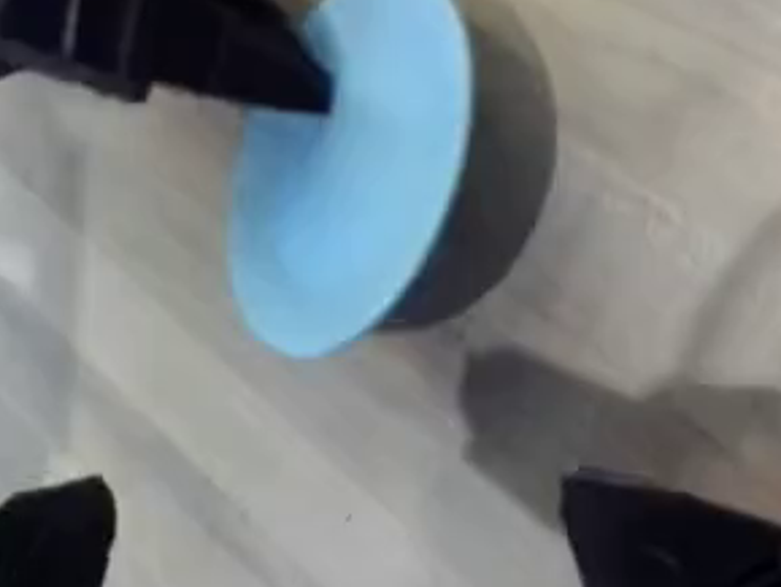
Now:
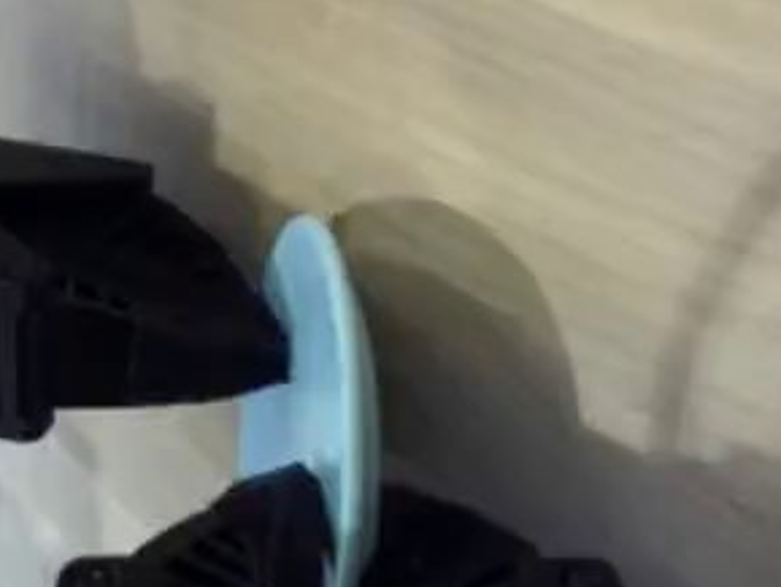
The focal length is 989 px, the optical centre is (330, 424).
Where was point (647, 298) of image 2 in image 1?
[565, 41]
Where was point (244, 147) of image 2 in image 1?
out of view
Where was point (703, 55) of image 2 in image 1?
out of view
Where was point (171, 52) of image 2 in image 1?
out of view
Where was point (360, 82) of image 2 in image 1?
out of view
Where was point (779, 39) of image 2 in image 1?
out of view
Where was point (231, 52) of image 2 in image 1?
out of view
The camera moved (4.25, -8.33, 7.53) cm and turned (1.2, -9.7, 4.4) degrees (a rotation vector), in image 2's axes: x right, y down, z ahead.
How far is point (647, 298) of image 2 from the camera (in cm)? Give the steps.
Same point in image 1: (565, 41)
Lens distortion: small
With the camera's turn undone = (565, 41) rotated by (-1.2, 9.7, -4.4) degrees = (717, 20)
Parallax in y = 20 − 298 = -278 px
Pixels from centre = 20 − 424 = -404 px
Depth = (focal length × move down − pixels from centre × move ahead) ÷ parallax = (989 × (-8.33) − (-404) × 7.53) ÷ (-278) = (-8238.37 − (-3042.12)) ÷ (-278) = -5196.25 ÷ (-278) = 18.7 cm
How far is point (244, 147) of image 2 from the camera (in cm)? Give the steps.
Same point in image 1: out of view, so can't triangulate
Depth ≈ 25.0 cm
